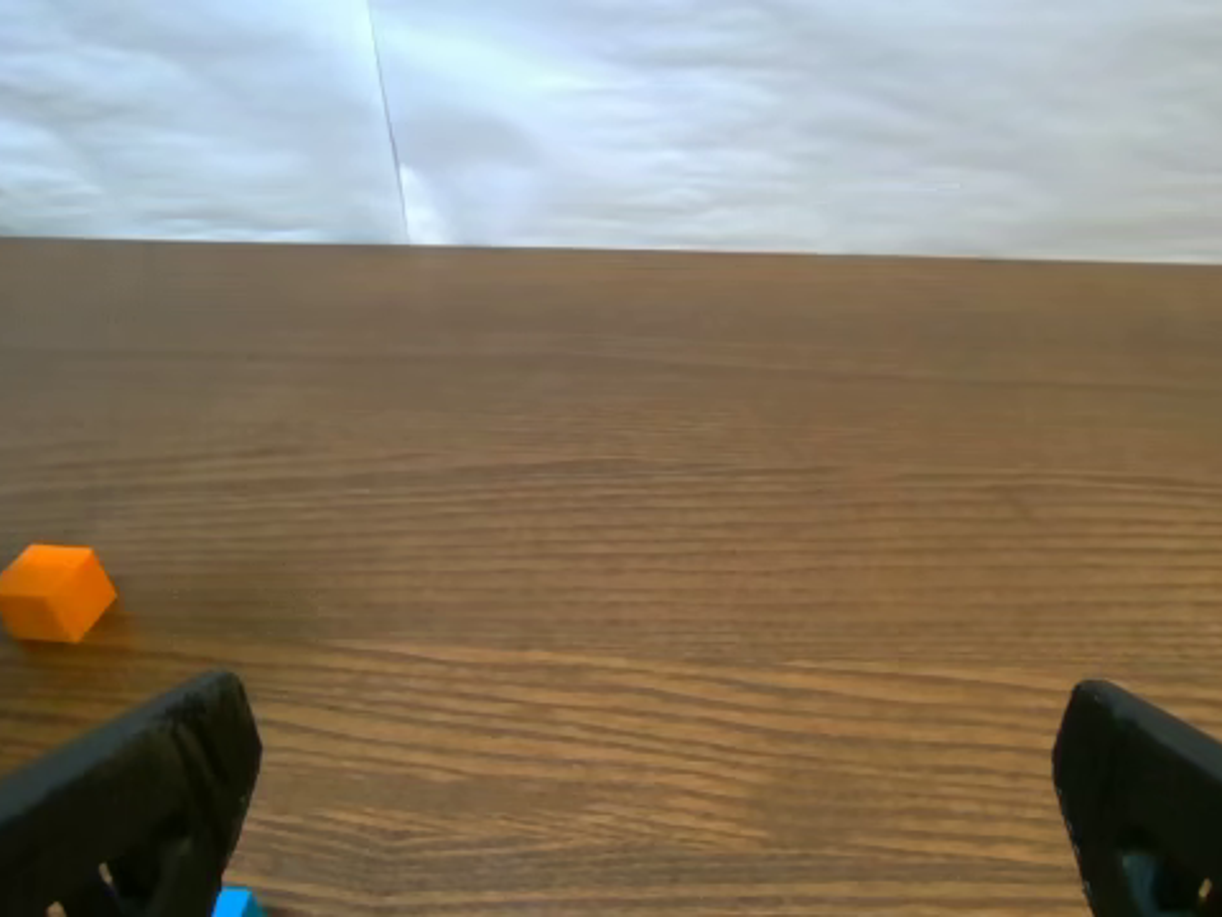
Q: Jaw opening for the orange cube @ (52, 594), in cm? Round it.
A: 4 cm
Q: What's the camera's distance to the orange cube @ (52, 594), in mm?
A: 308 mm
